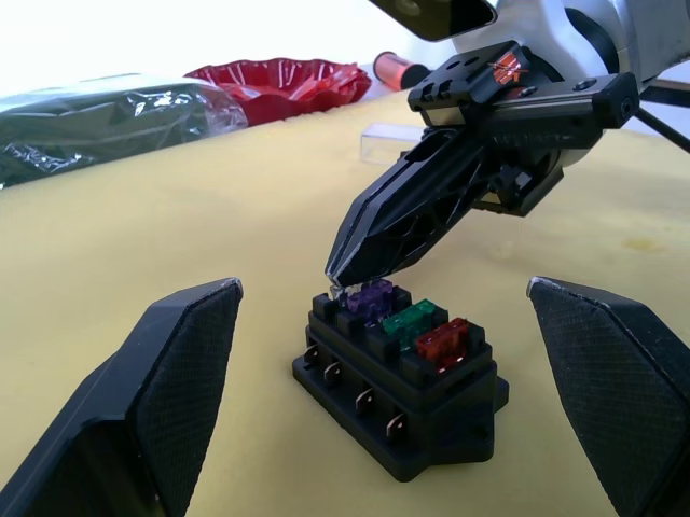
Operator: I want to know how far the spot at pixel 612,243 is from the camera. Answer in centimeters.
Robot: ~24.6 cm
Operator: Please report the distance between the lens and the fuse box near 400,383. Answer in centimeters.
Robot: ~12.5 cm
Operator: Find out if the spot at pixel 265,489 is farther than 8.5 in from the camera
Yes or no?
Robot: no
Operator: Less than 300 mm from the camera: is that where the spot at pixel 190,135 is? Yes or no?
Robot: no
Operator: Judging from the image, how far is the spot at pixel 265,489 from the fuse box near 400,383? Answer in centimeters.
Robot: ~5.0 cm
